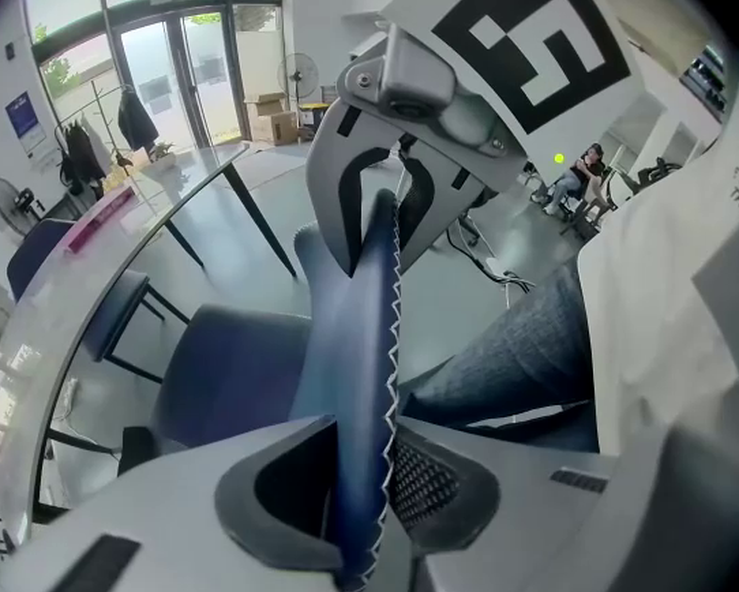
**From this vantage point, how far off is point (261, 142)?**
The estimated depth of point (261, 142) from the camera is 2894 mm.

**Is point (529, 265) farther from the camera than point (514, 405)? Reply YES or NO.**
YES

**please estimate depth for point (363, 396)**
The depth of point (363, 396) is 88 mm.

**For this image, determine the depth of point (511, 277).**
Relative to the camera, point (511, 277) sits at a depth of 1366 mm.

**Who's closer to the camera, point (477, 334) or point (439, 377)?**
Of point (477, 334) and point (439, 377), the lower depth value goes to point (439, 377).

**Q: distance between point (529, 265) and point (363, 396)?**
Point (529, 265) and point (363, 396) are 1975 mm apart.

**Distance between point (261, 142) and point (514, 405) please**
distance from point (261, 142) to point (514, 405) is roughly 4388 mm

